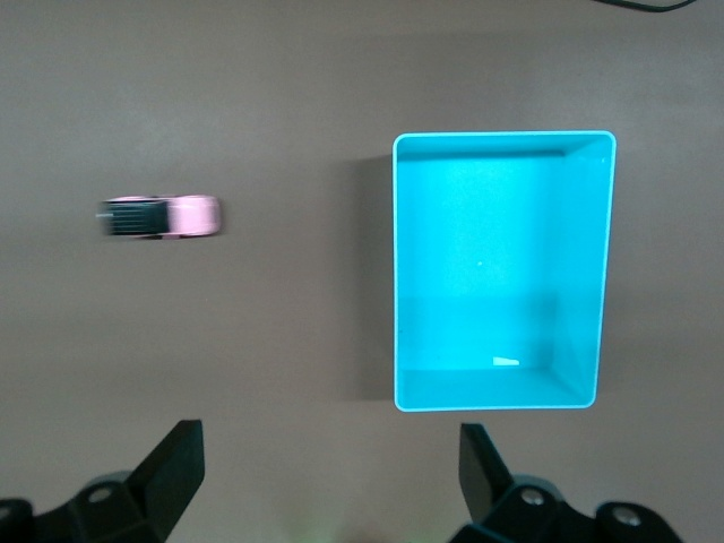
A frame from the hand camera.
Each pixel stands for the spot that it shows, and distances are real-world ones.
Q1. Can you measure pixel [294, 79] to pixel [576, 274]?
A1. 0.429 m

Q2. Work out how far pixel [190, 146] is from the camera's viewpoint.
A2. 0.564 m

Q3. If you stretched a string from pixel [190, 146] straight to pixel [149, 146], how long would it be?
A3. 0.054 m

Q4. Looking at this photo, what's the depth of pixel [455, 402]?
A4. 0.528 m

Q5. Between pixel [119, 433] and pixel [16, 327], how far is it?
A5. 0.205 m

Q6. How far back from the lens is pixel [16, 327]?
A6. 0.604 m

Q7. What's the distance from my viewpoint to pixel [294, 79]?
A7. 0.550 m

